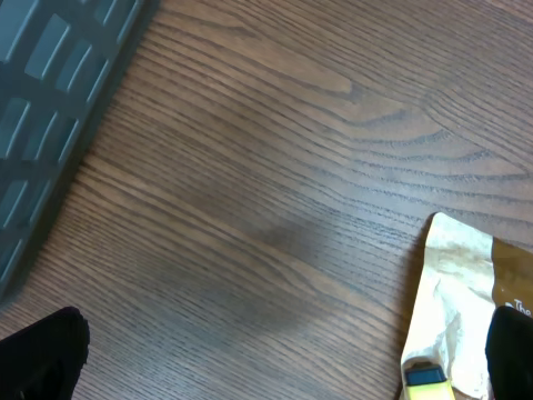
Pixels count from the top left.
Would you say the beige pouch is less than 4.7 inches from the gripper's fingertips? no
